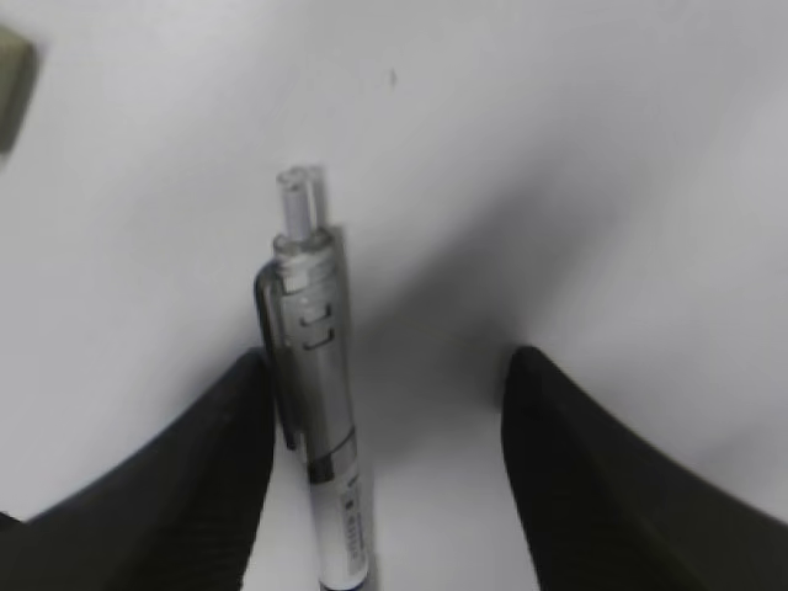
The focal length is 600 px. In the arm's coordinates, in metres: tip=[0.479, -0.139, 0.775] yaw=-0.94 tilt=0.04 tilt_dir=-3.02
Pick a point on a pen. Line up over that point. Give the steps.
Pen: pixel (315, 408)
Going straight down, the gripper lands at: (390, 391)
Gap right in the picture ≈ -0.014 m
Gap up in the picture ≈ 0.004 m
Picture right, in the arm's axes = (cos(yaw), sin(yaw)) = (cos(-0.94), sin(-0.94)) = (0.590, -0.808)
Picture up, in the arm's axes = (-sin(yaw), cos(yaw)) = (0.808, 0.590)
Move = gap right × picture right + gap up × picture up = -0.014 × (0.590, -0.808) + 0.004 × (0.808, 0.590) = (-0.005, 0.014) m
Target = tip + move = (0.479, -0.139) + (-0.005, 0.014) = (0.474, -0.125) m
Distance to move = √((-0.005)² + 0.014²) = 0.015 m
Lined up before the move (within 0.02 m)? 0.015 < 0.02, so yes
